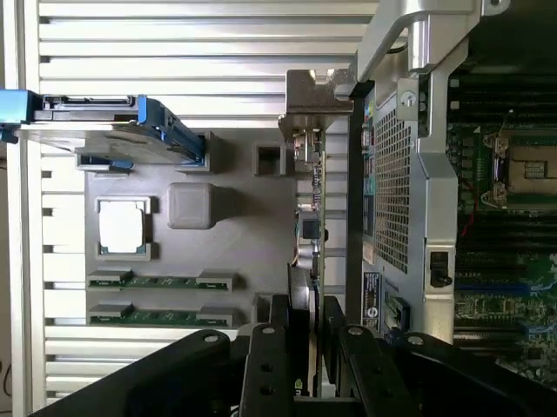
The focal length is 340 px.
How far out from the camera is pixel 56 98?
0.660ft

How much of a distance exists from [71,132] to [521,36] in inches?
12.51

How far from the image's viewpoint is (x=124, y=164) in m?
0.346

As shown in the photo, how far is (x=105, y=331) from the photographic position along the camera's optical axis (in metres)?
0.367

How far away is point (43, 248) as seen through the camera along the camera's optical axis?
1.201 feet

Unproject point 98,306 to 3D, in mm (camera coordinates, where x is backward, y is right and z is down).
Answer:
(-347, -183, 96)

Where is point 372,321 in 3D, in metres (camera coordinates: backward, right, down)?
(-0.342, 0.094, 0.109)

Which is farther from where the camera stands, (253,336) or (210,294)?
(210,294)

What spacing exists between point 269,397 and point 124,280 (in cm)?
30.9

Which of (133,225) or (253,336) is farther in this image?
(133,225)

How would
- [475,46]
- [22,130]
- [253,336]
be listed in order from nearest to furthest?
[253,336]
[22,130]
[475,46]

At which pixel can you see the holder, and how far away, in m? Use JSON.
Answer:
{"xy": [214, 279], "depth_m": 0.331}

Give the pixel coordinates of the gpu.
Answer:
(310, 221)

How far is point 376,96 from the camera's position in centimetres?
29.3

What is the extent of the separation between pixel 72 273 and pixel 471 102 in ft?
1.446

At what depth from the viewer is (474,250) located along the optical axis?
1.086 feet

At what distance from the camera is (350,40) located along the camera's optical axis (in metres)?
0.348

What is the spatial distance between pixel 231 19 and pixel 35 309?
1.229ft

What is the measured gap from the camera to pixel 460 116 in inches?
12.82
